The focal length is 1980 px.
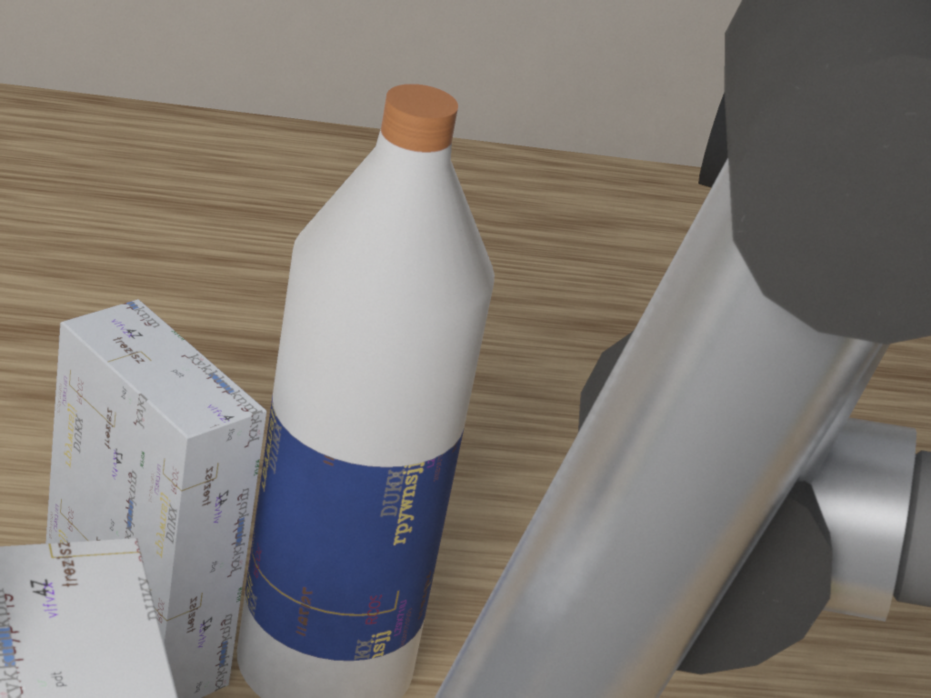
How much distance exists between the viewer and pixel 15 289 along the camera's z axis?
3.963 feet

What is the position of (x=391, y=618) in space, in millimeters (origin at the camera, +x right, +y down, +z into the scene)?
(-34, 125, 920)

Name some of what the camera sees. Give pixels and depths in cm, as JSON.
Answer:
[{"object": "bottle", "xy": [366, 417], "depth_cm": 84.8}]

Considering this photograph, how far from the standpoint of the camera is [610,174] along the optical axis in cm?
146.5

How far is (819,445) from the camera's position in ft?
2.077

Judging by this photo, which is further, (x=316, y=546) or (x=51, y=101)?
(x=51, y=101)

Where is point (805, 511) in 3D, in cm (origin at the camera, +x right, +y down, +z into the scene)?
(10.9, 5.2, 63.7)

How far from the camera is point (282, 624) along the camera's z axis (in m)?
0.923

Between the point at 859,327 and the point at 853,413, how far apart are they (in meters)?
0.714

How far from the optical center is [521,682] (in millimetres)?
656

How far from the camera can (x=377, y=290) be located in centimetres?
81.9

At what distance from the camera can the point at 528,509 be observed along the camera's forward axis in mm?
1111

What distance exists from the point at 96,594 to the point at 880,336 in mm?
293

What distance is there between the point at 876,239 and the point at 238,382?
67.9cm

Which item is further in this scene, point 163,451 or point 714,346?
point 163,451

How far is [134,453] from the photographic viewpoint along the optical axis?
2.878 feet

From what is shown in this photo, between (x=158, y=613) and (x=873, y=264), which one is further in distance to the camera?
(x=158, y=613)

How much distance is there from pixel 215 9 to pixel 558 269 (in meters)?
0.311
